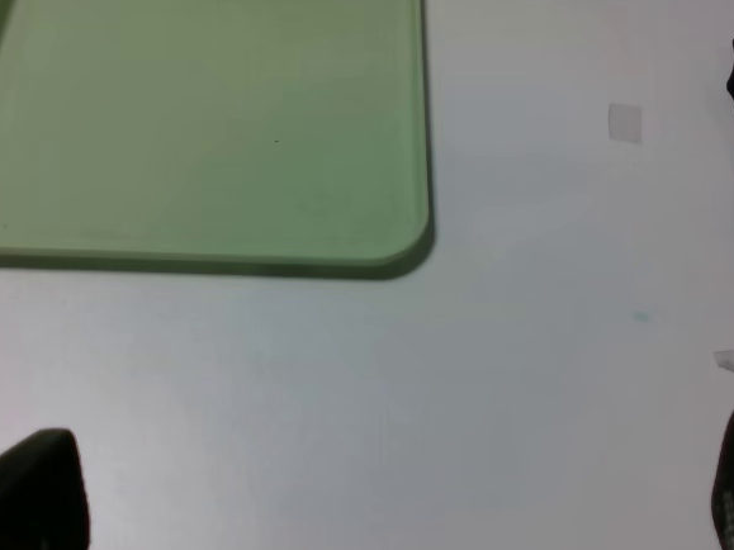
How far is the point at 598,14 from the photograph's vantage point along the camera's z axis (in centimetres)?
52.1

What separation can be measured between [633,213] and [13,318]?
33.1 cm

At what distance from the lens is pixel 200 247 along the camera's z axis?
40.4 centimetres

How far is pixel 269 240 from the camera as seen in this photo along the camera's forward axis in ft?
1.345

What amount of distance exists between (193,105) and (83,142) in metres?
0.066

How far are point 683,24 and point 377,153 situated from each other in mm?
238

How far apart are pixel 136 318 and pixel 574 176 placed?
0.254 metres

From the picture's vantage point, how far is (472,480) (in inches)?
13.72

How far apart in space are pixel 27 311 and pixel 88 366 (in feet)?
0.149

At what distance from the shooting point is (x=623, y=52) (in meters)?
0.502

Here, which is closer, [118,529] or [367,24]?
[118,529]

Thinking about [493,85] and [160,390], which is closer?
[160,390]

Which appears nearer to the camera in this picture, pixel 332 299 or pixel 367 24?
pixel 332 299

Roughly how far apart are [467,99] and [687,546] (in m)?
0.274

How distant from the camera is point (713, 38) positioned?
1.683 feet

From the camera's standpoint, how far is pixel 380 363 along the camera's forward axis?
377mm

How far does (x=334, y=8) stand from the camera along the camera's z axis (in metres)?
0.508

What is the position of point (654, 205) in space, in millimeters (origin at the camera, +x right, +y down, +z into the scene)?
(161, -39, 437)

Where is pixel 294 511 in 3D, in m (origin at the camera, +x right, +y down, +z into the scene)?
(-0.032, 0.103, 0.337)

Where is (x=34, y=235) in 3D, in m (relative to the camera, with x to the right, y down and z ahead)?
(-0.173, -0.021, 0.404)

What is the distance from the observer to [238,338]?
379 mm
